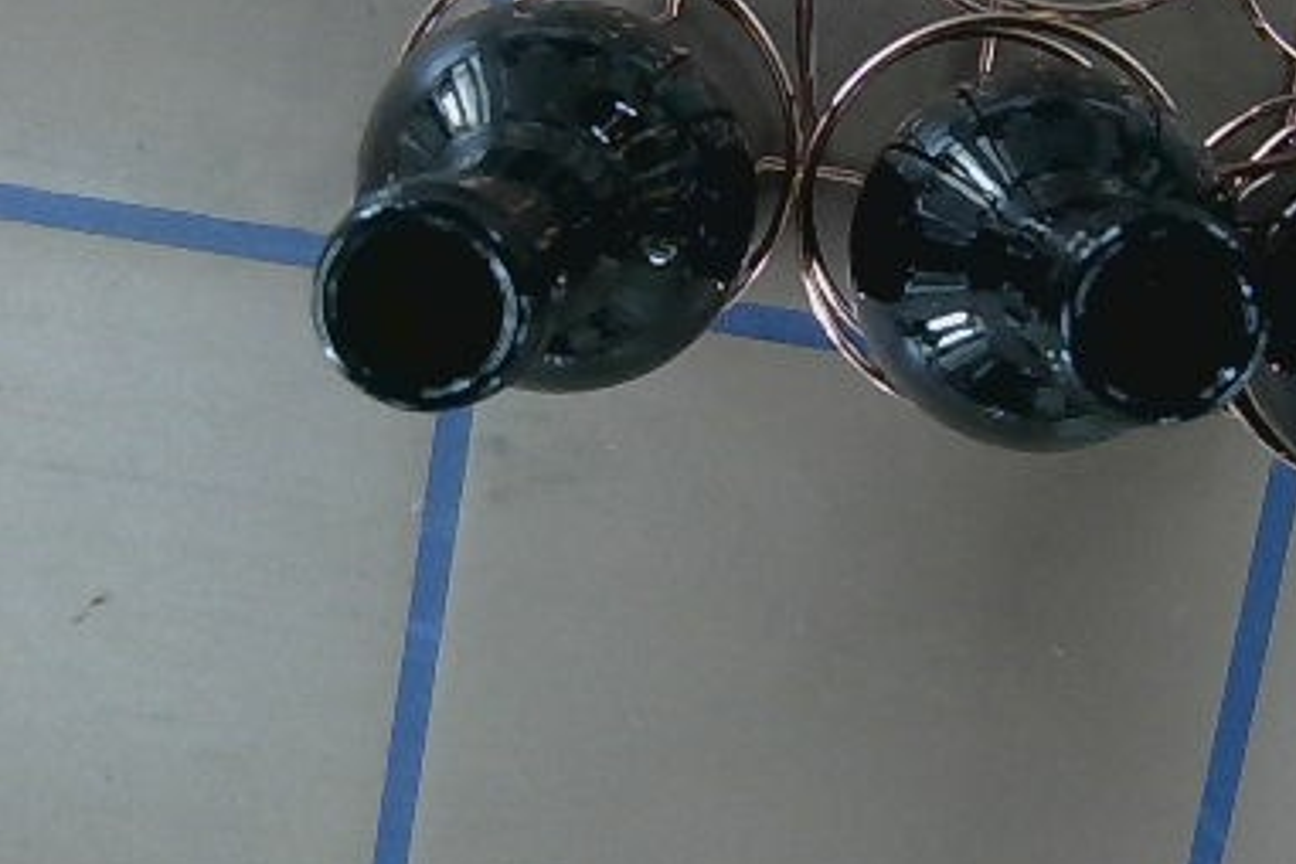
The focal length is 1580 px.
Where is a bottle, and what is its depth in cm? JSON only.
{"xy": [545, 236], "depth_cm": 19.7}
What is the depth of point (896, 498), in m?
0.455
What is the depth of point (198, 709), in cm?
45.8
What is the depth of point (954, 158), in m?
0.282
